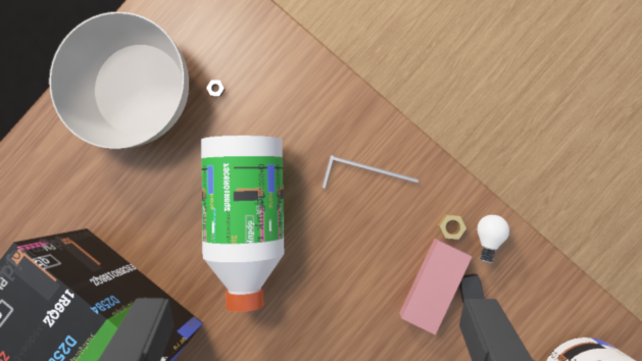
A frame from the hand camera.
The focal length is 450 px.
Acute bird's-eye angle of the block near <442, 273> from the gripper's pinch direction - 65°
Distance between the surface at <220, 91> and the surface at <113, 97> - 9.9 centimeters
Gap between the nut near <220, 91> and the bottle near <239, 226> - 4.3 centimeters
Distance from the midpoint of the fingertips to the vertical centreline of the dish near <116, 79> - 21.7 centimeters
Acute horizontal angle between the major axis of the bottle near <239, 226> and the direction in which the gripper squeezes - 88°
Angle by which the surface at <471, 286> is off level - 2°
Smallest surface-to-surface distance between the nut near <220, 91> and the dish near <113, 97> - 1.6 centimeters
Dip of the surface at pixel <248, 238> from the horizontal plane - 20°
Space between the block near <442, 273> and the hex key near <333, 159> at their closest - 4.9 centimeters
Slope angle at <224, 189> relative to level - 13°
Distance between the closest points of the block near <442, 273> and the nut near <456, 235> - 0.4 centimeters
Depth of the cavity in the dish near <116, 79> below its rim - 4.0 centimeters
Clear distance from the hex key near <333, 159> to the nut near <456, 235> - 3.6 centimeters
